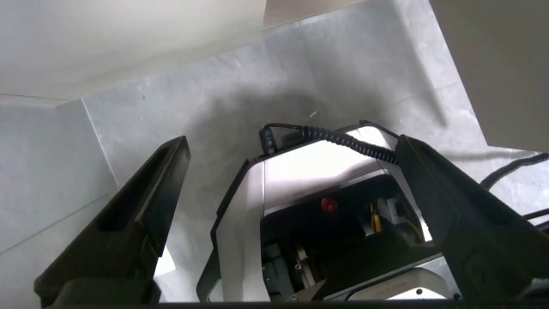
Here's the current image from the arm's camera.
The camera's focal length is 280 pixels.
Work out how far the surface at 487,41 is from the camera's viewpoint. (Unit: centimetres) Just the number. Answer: 49.3
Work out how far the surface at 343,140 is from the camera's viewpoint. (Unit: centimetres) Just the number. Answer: 50.4
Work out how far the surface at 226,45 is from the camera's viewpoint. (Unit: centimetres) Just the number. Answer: 50.2
